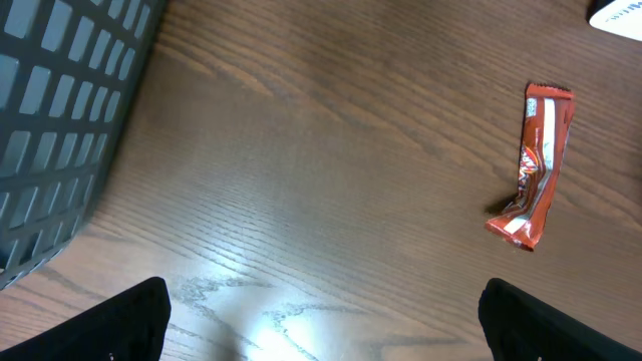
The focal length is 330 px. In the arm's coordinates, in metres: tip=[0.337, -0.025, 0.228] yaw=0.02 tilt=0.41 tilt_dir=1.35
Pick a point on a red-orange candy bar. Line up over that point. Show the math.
Red-orange candy bar: at (518, 225)
Spot straight below the gripper: (298, 200)
Error right in the picture ≈ 0.216 m
Error up in the picture ≈ -0.022 m
Picture right, in the arm's axes = (cos(yaw), sin(yaw)) = (cos(0.02), sin(0.02)) = (1.000, 0.020)
Picture up, in the arm's axes = (-sin(yaw), cos(yaw)) = (-0.020, 1.000)
Move = error right × picture right + error up × picture up = 0.216 × (1.000, 0.020) + (-0.022) × (-0.020, 1.000) = (0.216, -0.018) m
New position = tip + move = (0.337, -0.025) + (0.216, -0.018) = (0.553, -0.043) m
Distance to move = √(0.216² + (-0.018)²) = 0.217 m
Lined up before moving (within 0.02 m)? 0.217 ≥ 0.02, so no
